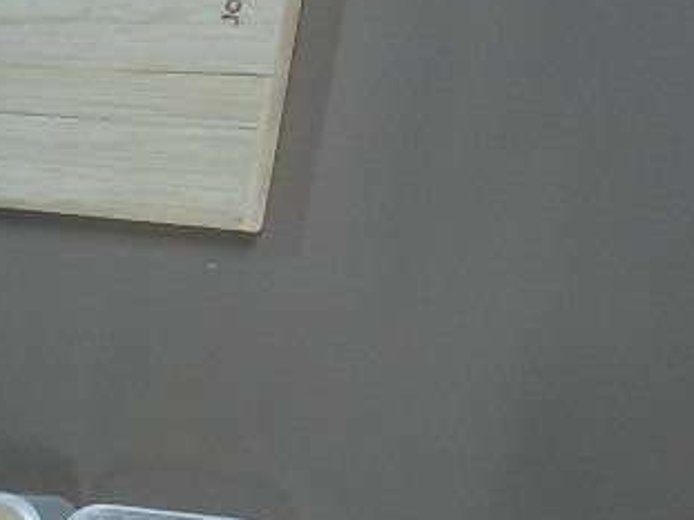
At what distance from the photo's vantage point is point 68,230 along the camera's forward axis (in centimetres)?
48.3

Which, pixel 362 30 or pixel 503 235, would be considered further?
pixel 362 30

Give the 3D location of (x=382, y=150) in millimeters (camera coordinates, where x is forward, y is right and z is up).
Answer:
(434, 15, 45)

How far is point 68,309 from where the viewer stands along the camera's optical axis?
474mm

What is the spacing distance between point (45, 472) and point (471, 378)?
0.666 feet

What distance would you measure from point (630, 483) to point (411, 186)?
0.476 ft

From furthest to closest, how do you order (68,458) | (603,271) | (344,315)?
(68,458) > (344,315) > (603,271)

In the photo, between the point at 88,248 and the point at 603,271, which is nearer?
the point at 603,271

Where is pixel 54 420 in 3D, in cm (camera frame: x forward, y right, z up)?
(46.5, -13.4, -7.4)

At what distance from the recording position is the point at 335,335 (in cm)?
42.6

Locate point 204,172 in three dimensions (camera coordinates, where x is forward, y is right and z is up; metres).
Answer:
(0.443, -0.061, 0.037)

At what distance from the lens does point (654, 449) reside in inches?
14.72

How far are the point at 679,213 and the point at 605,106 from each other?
5.1 centimetres

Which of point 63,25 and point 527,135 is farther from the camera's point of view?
point 63,25

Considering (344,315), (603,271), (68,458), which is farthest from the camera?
(68,458)

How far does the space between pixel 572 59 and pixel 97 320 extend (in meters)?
0.23

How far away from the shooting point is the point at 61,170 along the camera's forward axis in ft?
1.54

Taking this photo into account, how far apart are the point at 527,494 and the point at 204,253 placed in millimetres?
174

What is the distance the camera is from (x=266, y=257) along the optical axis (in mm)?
443

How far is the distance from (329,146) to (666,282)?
0.15 m

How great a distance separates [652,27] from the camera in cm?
40.5

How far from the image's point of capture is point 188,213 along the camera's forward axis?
0.44m

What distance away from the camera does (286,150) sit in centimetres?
45.0
